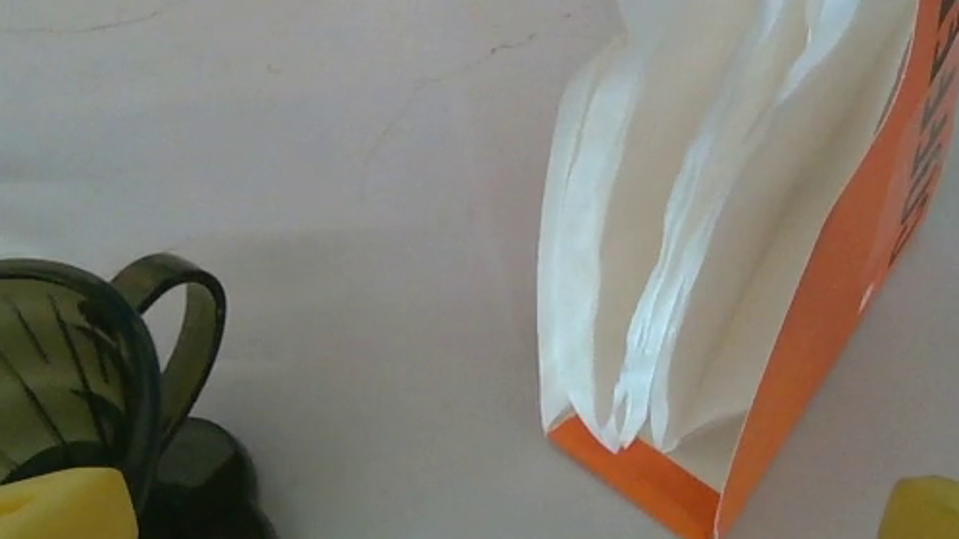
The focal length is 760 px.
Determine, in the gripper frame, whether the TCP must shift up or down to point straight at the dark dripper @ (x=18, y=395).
Go down.
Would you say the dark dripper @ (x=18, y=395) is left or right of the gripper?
Looks like left.
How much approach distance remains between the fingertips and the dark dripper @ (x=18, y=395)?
Around 79 mm to go.
